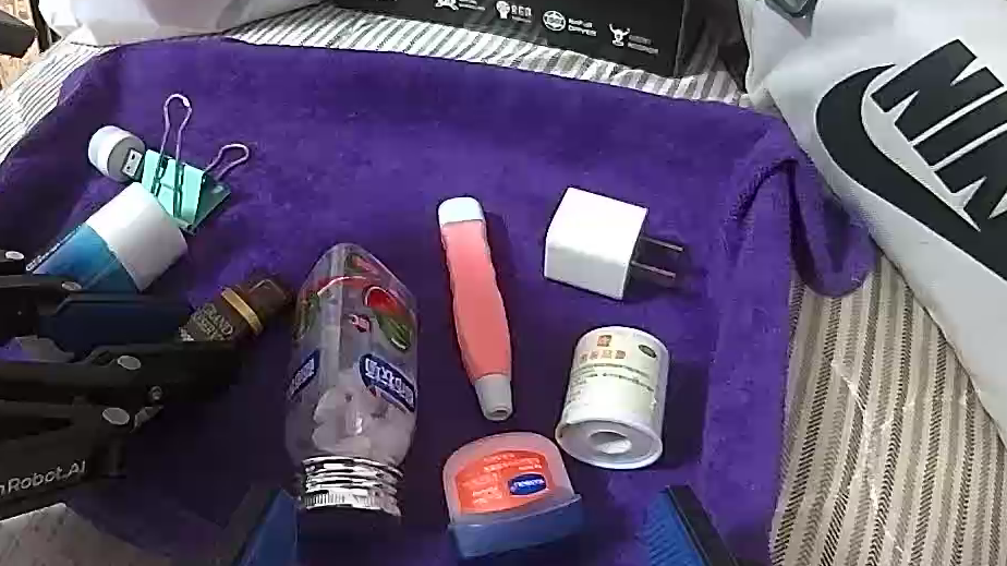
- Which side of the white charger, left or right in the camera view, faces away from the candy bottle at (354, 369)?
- right
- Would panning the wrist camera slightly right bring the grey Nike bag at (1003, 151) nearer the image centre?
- yes
